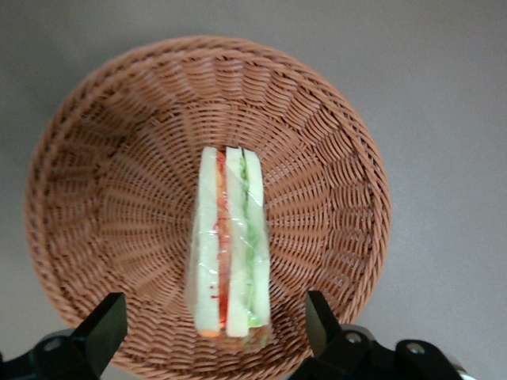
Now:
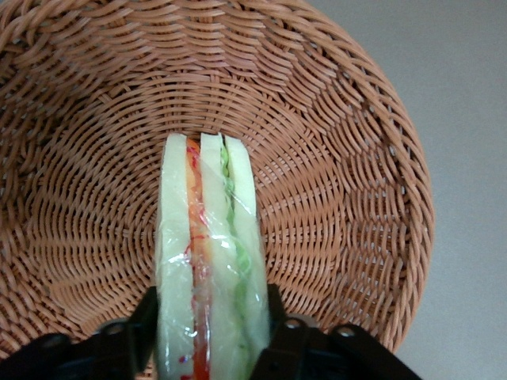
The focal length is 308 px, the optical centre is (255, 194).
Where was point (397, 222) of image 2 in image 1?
[366, 209]
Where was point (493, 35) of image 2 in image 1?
[438, 71]
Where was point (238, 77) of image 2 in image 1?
[251, 106]
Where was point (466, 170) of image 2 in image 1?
[424, 171]
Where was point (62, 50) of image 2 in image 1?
[133, 93]
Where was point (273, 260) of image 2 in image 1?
[278, 238]
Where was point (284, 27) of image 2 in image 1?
[283, 76]
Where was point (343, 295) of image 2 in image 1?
[330, 265]
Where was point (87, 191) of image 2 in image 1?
[143, 189]
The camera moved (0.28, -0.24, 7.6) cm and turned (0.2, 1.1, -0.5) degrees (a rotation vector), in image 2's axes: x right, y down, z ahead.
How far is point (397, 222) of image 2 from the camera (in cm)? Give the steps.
Match in image 1: (366, 209)
Lens distortion: small
With the camera's turn undone = (366, 209) rotated by (-0.2, -1.1, 0.5) degrees = (359, 211)
Disparity in x = 359 - 397 = -38 px
Pixels from centre = 359 - 255 = 104 px
Depth = (focal length * move right - pixels from centre * move ahead) / disparity = (308 * 0.28 - 104 * 7.6) / (-38) = (86.24 - 790.4) / (-38) = -704.16 / (-38) = 18.5 cm
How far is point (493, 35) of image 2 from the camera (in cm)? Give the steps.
Match in image 1: (438, 71)
Lens distortion: small
With the camera's turn undone = (438, 71) rotated by (-0.2, -1.1, 0.5) degrees = (431, 75)
Disparity in x = 431 - 493 = -62 px
Pixels from centre = 431 - 255 = 176 px
Depth = (focal length * move right - pixels from centre * move ahead) / disparity = (308 * 0.28 - 176 * 7.6) / (-62) = (86.24 - 1337.6) / (-62) = -1251.36 / (-62) = 20.2 cm
